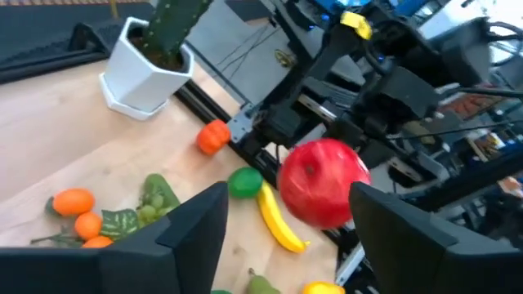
So is the large round red fruit near column 324, row 166 left of the fingers, or right of them?
Right
As seen by the hand camera, should the hand move up or down to line up on the white potted green cactus near column 149, row 68?
Up
Give me the depth of the white pot near column 140, row 85.
Approximately 18.0 inches
Gripper needs to go left or right to reach the white potted green cactus near column 149, row 68?
Left
The white pot near column 140, row 85, left or right of the fingertips, and how much?
Left: 8.8 inches
